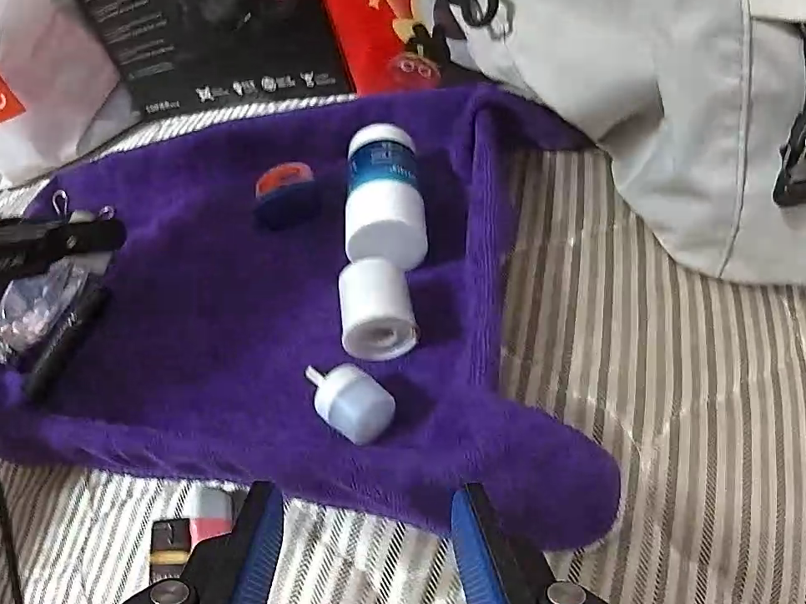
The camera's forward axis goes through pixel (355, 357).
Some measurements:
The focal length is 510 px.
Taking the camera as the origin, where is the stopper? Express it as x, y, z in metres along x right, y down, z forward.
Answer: (-0.005, 0.013, 0.180)
